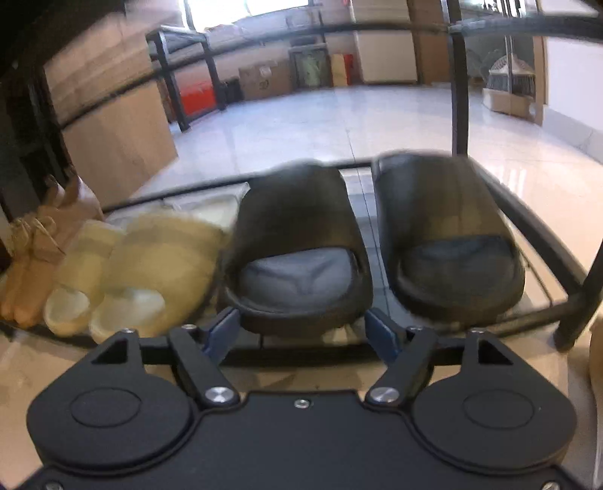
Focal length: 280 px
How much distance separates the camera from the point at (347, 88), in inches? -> 82.0 in.
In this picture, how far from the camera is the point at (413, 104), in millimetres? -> 1044 mm.
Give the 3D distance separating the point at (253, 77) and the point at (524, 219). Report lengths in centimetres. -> 246.9 cm.
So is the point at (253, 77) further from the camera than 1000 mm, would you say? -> Yes.
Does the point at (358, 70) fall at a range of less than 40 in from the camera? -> No.
